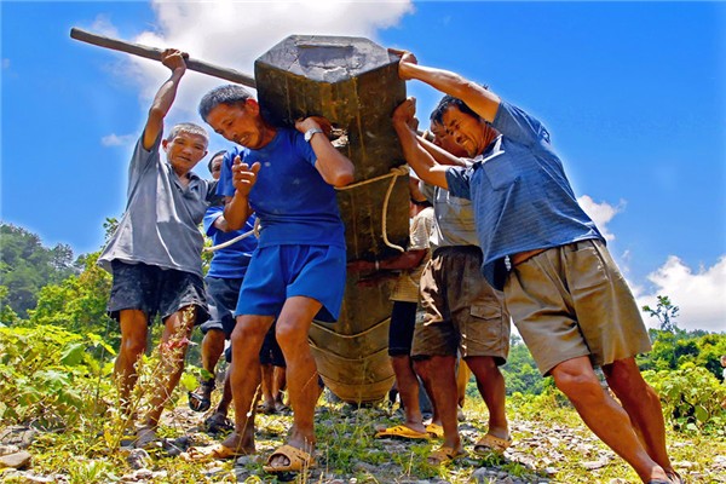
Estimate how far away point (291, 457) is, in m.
3.13
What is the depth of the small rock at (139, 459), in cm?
332.4
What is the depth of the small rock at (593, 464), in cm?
420.7
